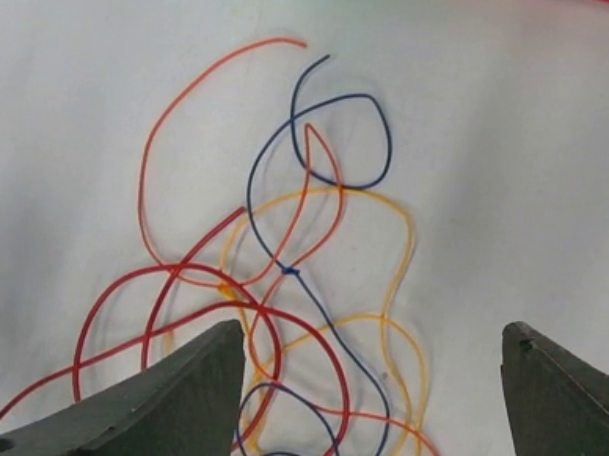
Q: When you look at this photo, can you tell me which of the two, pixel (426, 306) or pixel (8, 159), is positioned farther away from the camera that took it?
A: pixel (8, 159)
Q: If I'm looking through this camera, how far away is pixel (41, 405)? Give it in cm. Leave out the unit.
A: 37.7
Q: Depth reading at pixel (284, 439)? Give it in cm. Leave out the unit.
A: 32.5
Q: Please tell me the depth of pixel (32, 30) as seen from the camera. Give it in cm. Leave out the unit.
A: 38.8
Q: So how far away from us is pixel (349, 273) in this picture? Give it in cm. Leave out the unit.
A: 31.8
